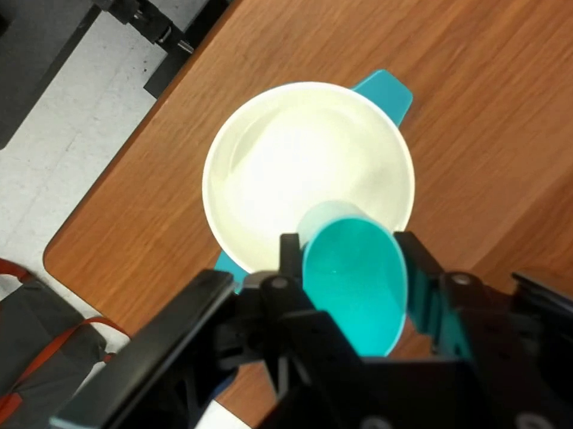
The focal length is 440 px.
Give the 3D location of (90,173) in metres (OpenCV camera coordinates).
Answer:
(-0.458, -0.096, 1.013)

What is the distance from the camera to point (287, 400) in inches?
3.40

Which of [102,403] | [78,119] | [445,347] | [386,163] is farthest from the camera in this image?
[78,119]

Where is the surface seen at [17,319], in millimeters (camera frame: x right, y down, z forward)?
(-614, 241, 984)

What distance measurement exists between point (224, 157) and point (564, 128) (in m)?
0.234

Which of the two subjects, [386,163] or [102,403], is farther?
[386,163]

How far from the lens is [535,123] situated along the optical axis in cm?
30.6

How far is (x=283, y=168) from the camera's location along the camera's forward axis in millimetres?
317

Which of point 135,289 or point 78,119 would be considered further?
point 78,119

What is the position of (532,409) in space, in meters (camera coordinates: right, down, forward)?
(0.040, 0.032, 0.073)

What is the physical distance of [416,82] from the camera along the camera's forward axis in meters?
0.301

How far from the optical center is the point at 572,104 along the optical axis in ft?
0.994

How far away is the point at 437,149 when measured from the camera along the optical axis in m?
0.312

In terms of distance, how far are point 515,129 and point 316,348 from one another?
279 mm

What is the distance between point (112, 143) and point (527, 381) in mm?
1034

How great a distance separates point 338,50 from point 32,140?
3.080 ft

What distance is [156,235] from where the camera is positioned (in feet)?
1.073

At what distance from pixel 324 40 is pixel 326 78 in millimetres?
25

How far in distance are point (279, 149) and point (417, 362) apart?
0.768ft

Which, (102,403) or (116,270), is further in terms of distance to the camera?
(116,270)

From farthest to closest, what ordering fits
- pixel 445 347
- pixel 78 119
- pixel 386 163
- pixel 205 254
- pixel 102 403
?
pixel 78 119
pixel 205 254
pixel 386 163
pixel 445 347
pixel 102 403

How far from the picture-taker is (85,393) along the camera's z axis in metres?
0.083

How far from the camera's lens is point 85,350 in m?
1.009
